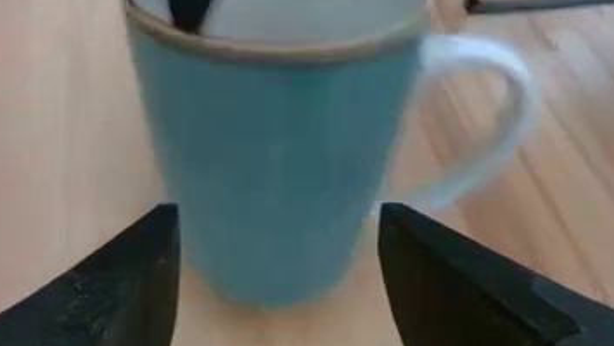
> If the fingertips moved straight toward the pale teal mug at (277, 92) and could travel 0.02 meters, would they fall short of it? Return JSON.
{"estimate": true}
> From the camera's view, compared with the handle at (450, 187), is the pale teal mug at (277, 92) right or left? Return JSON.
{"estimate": "left"}
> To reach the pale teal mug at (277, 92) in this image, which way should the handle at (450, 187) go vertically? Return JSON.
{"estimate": "up"}
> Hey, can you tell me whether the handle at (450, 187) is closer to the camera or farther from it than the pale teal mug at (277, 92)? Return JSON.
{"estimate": "farther"}
